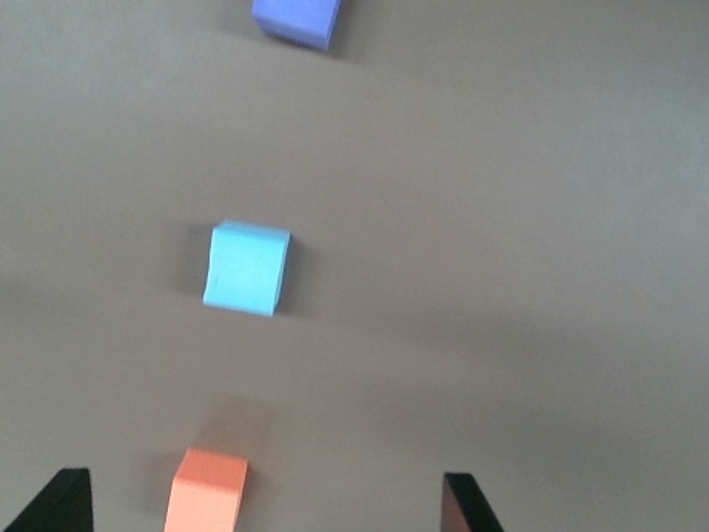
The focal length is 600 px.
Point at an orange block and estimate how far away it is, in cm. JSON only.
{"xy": [207, 489], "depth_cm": 52.4}
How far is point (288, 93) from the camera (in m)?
0.515
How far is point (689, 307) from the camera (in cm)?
54.0
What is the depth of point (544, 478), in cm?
57.5
